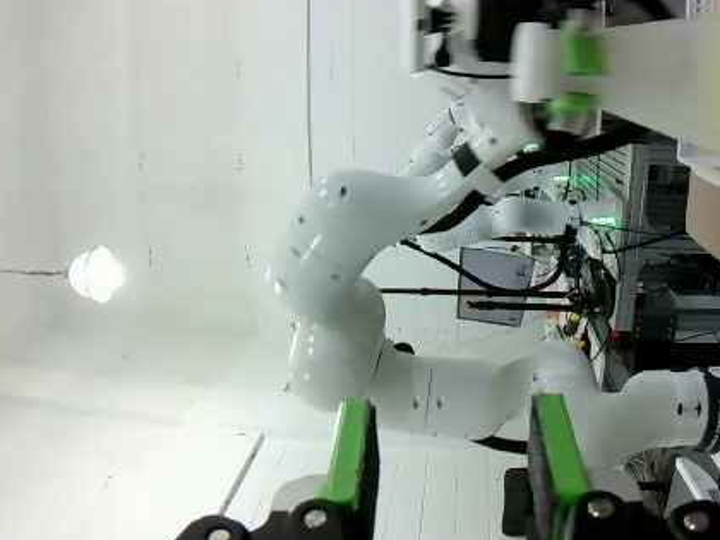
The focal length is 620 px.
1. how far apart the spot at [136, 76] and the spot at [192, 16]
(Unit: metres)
roughly 0.604 metres
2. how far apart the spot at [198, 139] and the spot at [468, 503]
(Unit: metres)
roughly 3.102 metres
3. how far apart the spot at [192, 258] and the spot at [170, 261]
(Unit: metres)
roughly 0.189 metres
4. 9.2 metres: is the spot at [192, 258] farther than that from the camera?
No
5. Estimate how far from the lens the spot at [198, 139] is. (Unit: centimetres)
It's roughly 440.9 centimetres from the lens.
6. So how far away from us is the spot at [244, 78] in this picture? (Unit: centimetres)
That's 424.6 centimetres.
